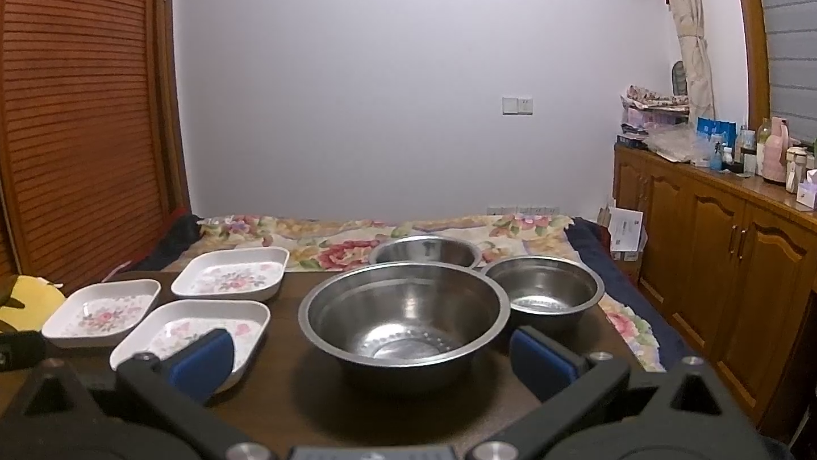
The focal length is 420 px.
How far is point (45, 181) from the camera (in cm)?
84.4
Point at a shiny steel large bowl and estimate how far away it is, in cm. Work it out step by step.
Location: (421, 248)
Opposite edges: (374, 248), (481, 252)
Size in the image = sqrt((481 - 374)^2 + (252 - 248)^2) = 107 px
Real size ≈ 13.1 cm
Distance from the camera = focal length * real size / size in the image = 420 * 13.1 / 107 = 51.4 cm
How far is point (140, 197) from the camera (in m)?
1.280
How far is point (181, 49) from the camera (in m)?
2.183
